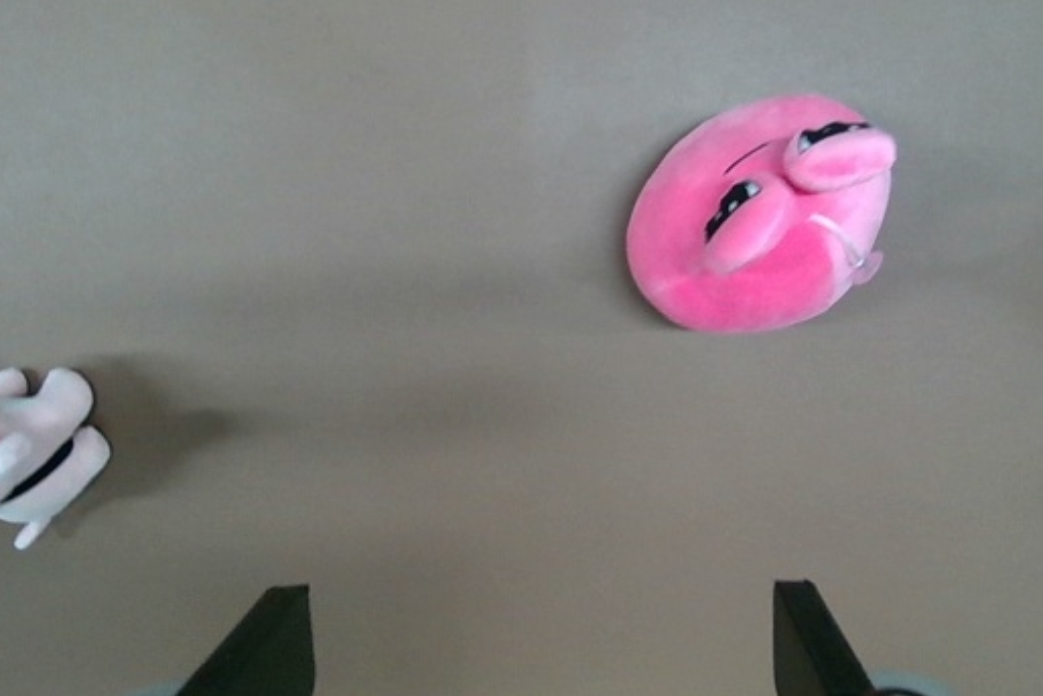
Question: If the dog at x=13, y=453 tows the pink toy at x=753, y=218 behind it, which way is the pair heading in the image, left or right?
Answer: left

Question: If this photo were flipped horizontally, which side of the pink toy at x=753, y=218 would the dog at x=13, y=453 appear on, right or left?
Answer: right

